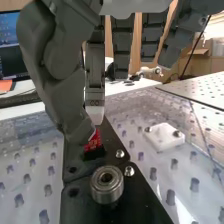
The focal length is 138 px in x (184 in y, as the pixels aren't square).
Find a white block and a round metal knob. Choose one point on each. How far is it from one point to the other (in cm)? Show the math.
White block: pixel (166, 136), depth ≈ 16.6 cm
Round metal knob: pixel (107, 184), depth ≈ 9.2 cm
Difference across the image ≈ 7.0 cm
Depth difference = 16.6 − 9.2 = 7.4 cm
Straight-line distance = √(difference across the image² + depth difference²) = √(7.0² + 7.4²) = 10.2 cm
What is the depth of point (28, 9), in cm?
6.4
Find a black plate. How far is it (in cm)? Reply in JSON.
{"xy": [132, 200], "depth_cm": 9.8}
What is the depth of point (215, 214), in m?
0.094
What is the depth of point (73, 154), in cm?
15.4
